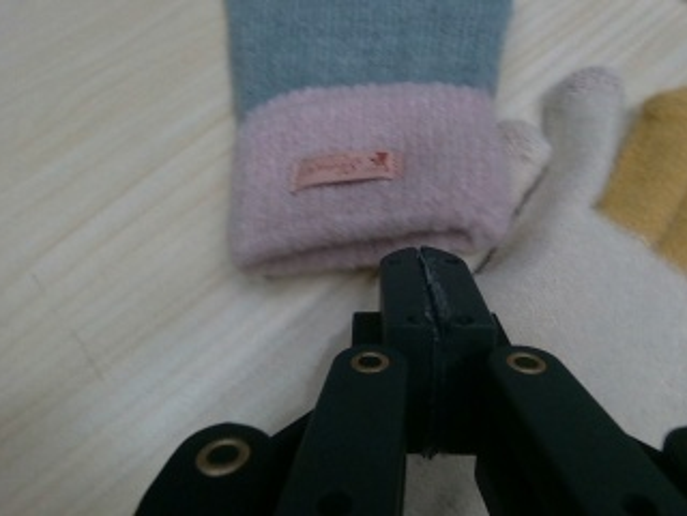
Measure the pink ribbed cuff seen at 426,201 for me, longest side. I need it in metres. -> 0.079 metres
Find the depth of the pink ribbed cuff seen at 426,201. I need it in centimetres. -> 12.2 centimetres
